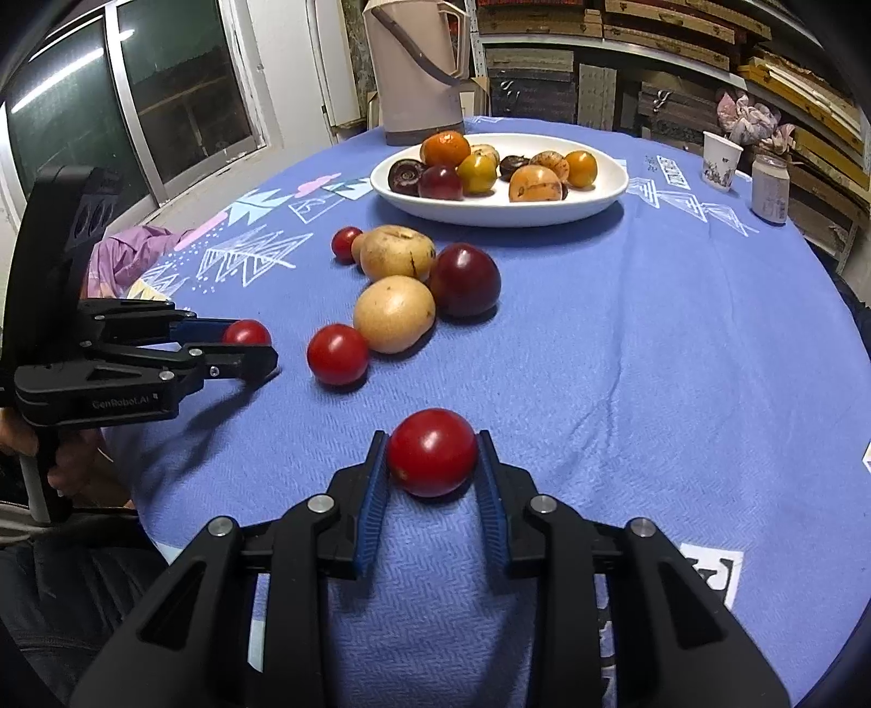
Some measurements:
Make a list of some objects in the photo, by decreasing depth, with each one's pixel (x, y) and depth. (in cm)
1. yellow cherry tomato: [477, 173]; 26.7 cm
2. yellow cherry tomato: [583, 166]; 25.9 cm
3. yellow potato: [553, 160]; 25.3 cm
4. yellow potato: [529, 183]; 21.3 cm
5. white oval plate: [495, 209]; 21.1 cm
6. yellow potato: [386, 250]; 18.6 cm
7. yellow potato: [394, 312]; 16.1 cm

